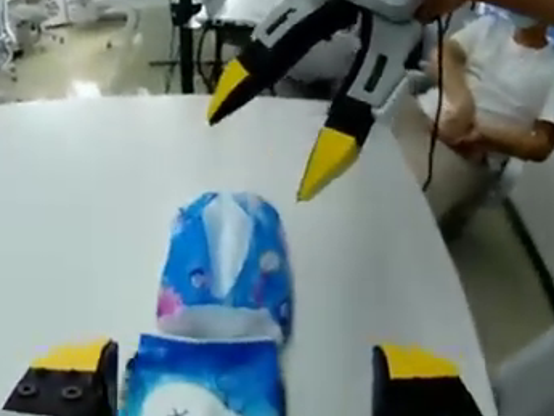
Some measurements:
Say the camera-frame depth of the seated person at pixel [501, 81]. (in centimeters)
It's about 82.5 cm away.

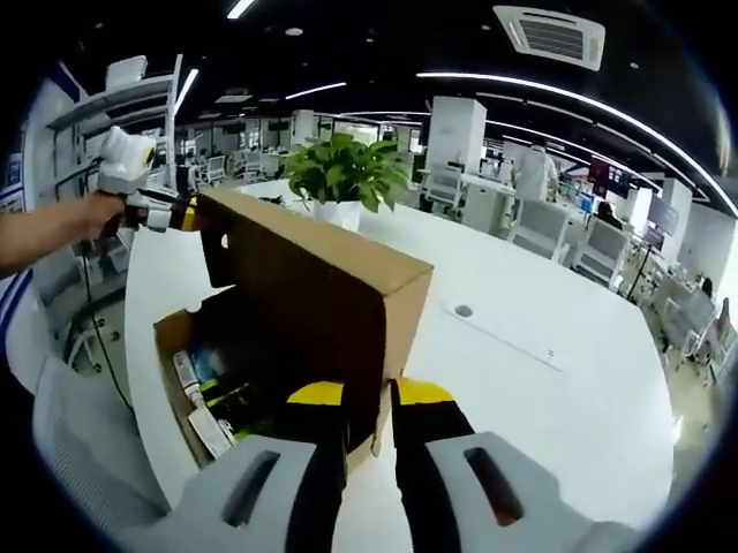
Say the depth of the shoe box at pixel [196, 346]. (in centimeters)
It's about 28.8 cm away.

